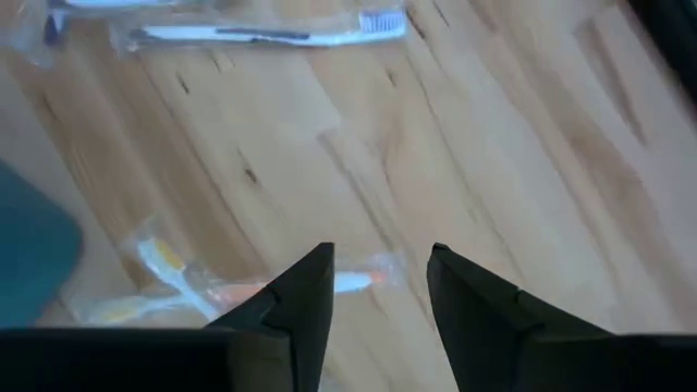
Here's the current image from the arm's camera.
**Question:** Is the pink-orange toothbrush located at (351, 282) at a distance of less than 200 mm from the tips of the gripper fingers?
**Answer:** Yes.

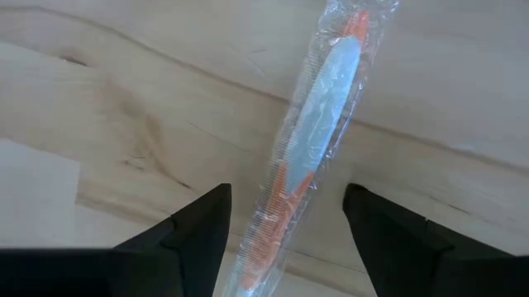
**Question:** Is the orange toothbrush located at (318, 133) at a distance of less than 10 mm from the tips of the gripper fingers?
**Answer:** No.

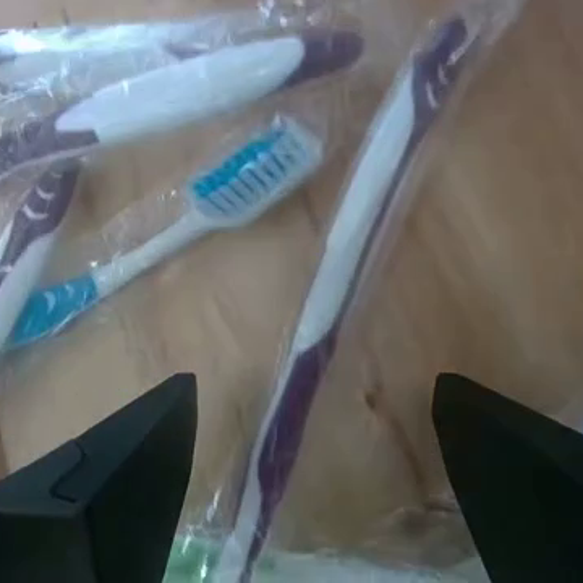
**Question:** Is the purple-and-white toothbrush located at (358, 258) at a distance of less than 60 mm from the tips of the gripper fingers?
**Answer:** Yes.

